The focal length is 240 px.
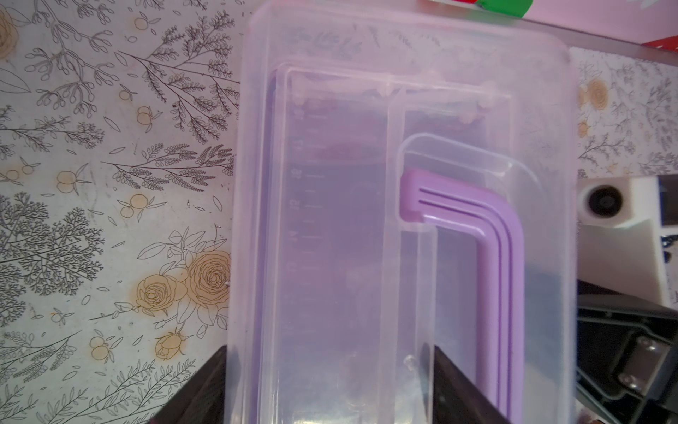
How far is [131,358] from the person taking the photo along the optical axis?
0.180 meters

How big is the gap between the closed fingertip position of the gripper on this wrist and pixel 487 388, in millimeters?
71

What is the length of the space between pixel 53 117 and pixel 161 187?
0.272 ft

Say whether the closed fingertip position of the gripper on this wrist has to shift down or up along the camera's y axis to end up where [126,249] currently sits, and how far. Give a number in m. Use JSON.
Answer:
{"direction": "up", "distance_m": 0.032}

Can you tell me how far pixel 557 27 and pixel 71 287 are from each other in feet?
1.900

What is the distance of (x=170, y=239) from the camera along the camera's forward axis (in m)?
0.188

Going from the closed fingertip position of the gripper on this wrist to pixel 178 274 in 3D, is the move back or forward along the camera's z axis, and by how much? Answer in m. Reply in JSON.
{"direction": "forward", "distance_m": 0.095}

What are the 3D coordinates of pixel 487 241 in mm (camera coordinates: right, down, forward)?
(63, 7, 95)

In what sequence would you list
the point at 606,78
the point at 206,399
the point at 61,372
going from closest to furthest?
the point at 206,399 < the point at 61,372 < the point at 606,78

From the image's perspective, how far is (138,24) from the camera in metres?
0.187

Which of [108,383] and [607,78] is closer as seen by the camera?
[108,383]

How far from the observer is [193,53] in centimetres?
19.6

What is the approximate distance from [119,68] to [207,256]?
15.1cm

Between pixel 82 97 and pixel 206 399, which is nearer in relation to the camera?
pixel 206 399

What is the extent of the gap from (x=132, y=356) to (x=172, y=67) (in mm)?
214

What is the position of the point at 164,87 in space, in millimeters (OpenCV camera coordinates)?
(-132, -101, 190)

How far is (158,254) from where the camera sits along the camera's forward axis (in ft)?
0.611

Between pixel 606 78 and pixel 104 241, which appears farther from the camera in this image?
pixel 606 78

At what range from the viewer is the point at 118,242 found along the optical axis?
180mm

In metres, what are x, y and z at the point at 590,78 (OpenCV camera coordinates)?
(0.341, -0.176, 0.310)

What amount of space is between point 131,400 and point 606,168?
1.867ft

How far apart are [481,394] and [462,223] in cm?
5.4

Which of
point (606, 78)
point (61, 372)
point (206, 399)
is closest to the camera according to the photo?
point (206, 399)

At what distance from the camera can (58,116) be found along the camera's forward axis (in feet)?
0.568

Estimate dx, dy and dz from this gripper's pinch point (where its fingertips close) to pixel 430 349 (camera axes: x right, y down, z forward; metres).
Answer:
(0.038, -0.008, -0.008)

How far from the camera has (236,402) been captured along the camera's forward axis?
0.116 meters

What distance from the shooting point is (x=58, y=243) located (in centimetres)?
17.1
